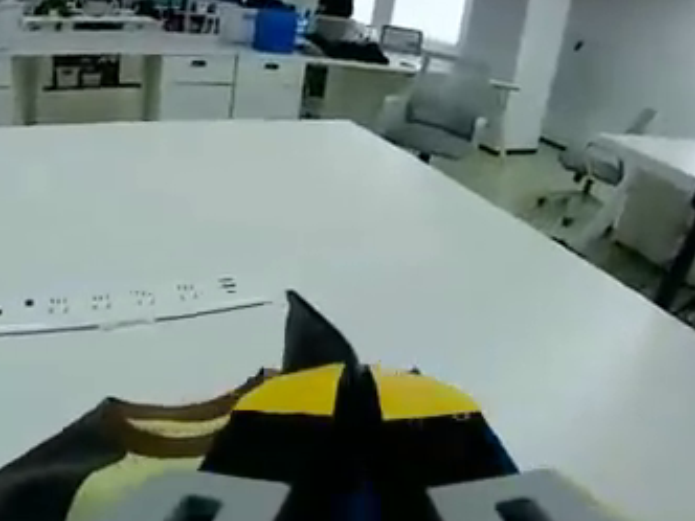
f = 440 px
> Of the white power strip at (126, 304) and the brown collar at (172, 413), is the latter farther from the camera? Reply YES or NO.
NO
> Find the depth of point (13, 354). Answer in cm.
About 27.7 cm.
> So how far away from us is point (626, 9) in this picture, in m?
3.252 m from the camera.
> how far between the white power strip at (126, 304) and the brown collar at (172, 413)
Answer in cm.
About 13.3 cm, straight-line.
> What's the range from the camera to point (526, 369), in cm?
It's 37.7 cm away.
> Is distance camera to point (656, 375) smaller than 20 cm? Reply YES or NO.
NO
